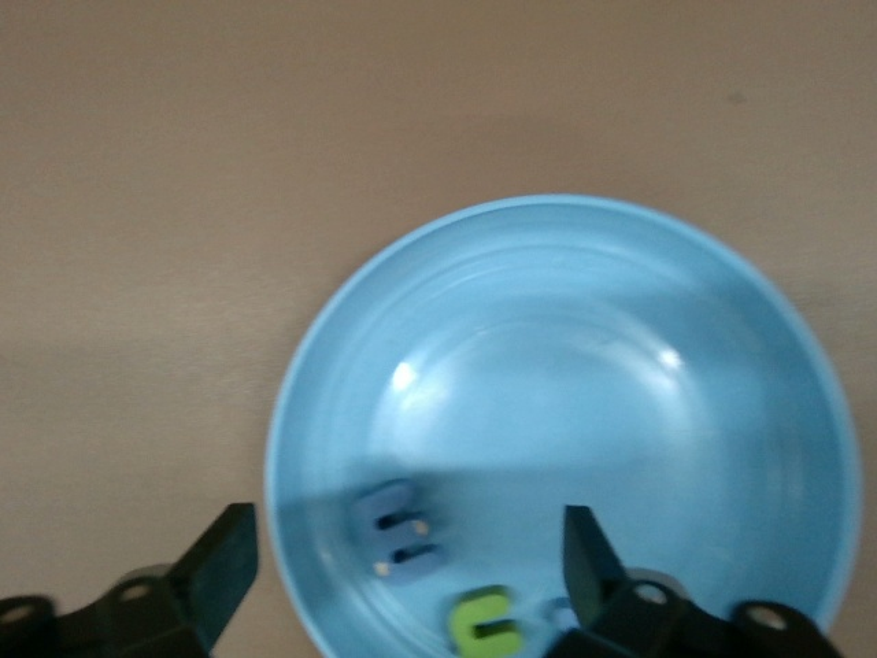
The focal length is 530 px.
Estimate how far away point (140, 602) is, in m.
0.10
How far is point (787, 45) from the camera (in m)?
0.21
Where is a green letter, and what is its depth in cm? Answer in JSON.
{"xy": [483, 621], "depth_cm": 19.8}
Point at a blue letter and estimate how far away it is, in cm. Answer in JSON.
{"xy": [399, 527], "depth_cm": 19.7}
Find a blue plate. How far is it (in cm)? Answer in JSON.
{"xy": [576, 413], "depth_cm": 20.3}
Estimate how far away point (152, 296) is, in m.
0.22
